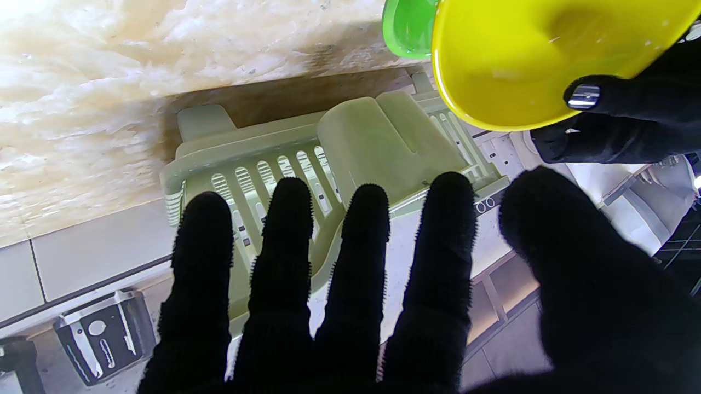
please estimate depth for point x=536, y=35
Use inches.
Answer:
It's about 7.7 in away.
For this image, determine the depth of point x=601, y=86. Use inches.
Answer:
I'd estimate 7.0 in.
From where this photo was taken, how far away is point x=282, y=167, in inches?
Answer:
The camera is 11.0 in from point x=282, y=167.
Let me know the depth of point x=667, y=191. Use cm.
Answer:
Roughly 218.5 cm.
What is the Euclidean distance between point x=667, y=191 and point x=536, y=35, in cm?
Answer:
It comes to 306.3 cm.
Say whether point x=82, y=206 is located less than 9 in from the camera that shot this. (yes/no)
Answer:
No.
